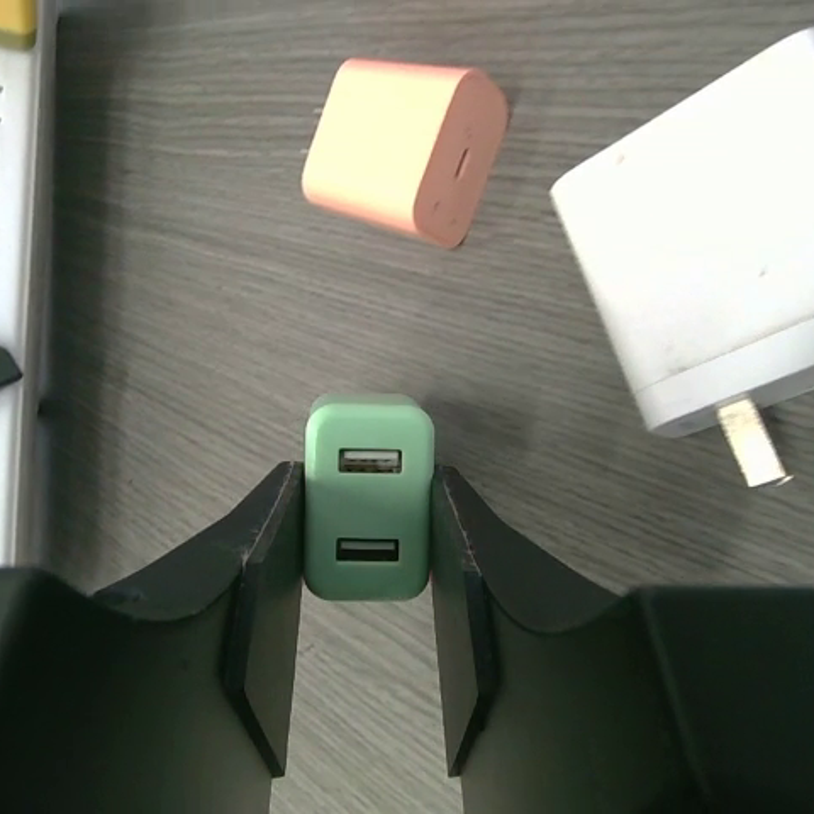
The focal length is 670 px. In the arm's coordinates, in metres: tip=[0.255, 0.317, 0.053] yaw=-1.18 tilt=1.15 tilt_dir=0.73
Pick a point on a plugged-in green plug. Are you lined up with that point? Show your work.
Plugged-in green plug: at (368, 465)
Going straight down, the gripper lands at: (453, 492)
Offset right in the picture ≈ 0.012 m, ignoring height (the point only appears left of the landing spot because of the viewpoint)
Offset up in the picture ≈ 0.003 m
Picture right, in the arm's axes = (cos(yaw), sin(yaw)) = (cos(-1.18), sin(-1.18)) = (0.381, -0.925)
Picture up, in the arm's axes = (-sin(yaw), cos(yaw)) = (0.925, 0.381)
Move = offset right * picture right + offset up * picture up = 0.012 * (0.381, -0.925) + 0.003 * (0.925, 0.381) = (0.007, -0.010) m
New position = tip + move = (0.255, 0.317) + (0.007, -0.010) = (0.262, 0.307) m
Distance to move = sqrt(0.007^2 + (-0.010)^2) = 0.012 m
Lined up (within 0.02 m)? 0.012 < 0.02, so yes
